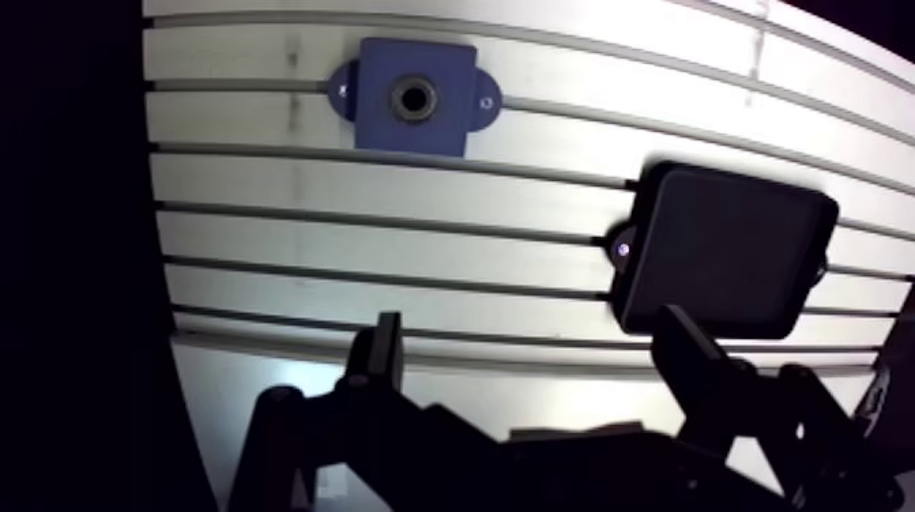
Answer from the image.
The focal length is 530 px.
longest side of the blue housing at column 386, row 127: 12.0 centimeters
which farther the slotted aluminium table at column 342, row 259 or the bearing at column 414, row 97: the slotted aluminium table
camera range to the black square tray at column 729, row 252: 40.3 centimeters
